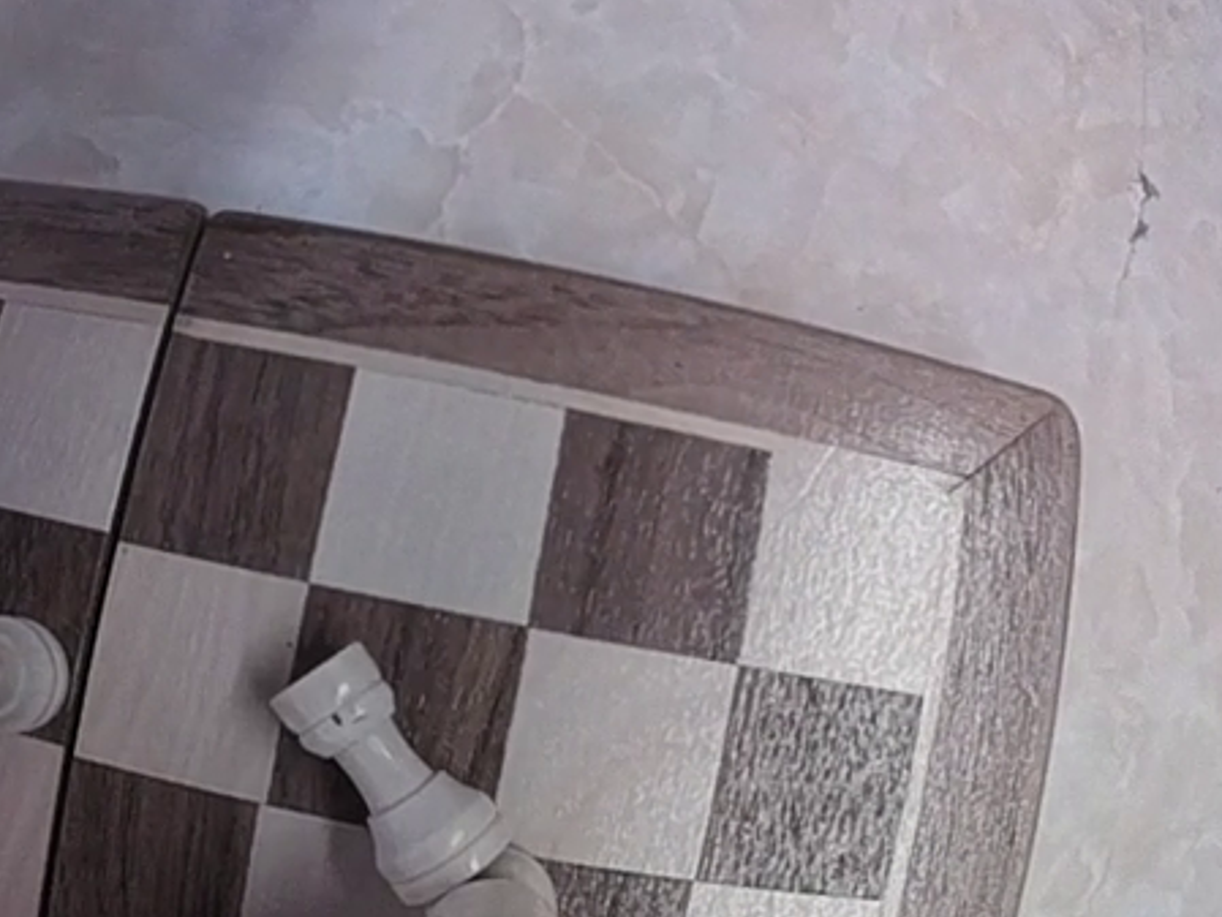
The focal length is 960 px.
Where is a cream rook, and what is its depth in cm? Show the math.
Location: (379, 757)
Edges: (321, 664), (467, 883)
Apparent span = sqrt((467 - 321)^2 + (883 - 664)^2) = 263 px
Real span: about 3.1 cm
Depth = focal length * real span / apparent span = 960 * 3.1 / 263 = 11.3 cm
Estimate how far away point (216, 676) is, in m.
0.13
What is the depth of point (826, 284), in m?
0.16
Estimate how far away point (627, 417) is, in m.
0.13
